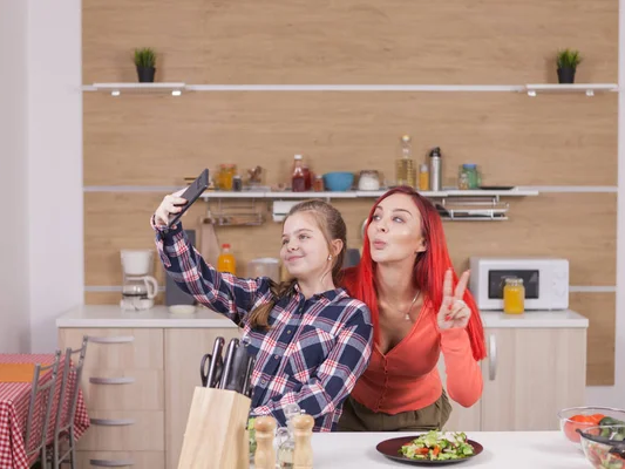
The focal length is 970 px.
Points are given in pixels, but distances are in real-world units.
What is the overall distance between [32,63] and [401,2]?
1.84 metres

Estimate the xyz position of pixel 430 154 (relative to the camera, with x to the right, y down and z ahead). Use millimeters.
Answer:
(576, -390, 4741)

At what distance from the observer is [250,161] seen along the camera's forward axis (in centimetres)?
482

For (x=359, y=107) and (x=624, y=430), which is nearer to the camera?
(x=624, y=430)

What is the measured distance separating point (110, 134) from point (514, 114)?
200cm

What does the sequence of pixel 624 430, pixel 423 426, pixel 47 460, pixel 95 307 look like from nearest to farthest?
pixel 624 430, pixel 423 426, pixel 47 460, pixel 95 307

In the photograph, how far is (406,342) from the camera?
269 centimetres

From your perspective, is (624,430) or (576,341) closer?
(624,430)

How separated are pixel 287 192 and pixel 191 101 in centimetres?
67

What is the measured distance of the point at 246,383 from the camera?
197 centimetres

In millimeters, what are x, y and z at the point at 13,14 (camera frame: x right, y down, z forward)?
(-1408, -1035, 4584)

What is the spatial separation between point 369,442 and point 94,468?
2.36m

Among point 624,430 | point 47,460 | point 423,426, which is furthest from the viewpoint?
point 47,460

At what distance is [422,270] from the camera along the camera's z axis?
274 centimetres

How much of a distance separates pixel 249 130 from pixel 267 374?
2.43 metres

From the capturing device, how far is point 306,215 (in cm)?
268

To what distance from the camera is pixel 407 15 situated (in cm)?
479

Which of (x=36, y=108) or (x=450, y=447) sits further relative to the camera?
(x=36, y=108)

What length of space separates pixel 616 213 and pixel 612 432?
9.62 ft

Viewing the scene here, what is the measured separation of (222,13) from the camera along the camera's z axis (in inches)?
188

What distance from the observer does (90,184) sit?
483cm

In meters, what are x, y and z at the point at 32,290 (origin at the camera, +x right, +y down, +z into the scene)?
(-1.39, 0.28, 4.84)

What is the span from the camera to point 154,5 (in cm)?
477
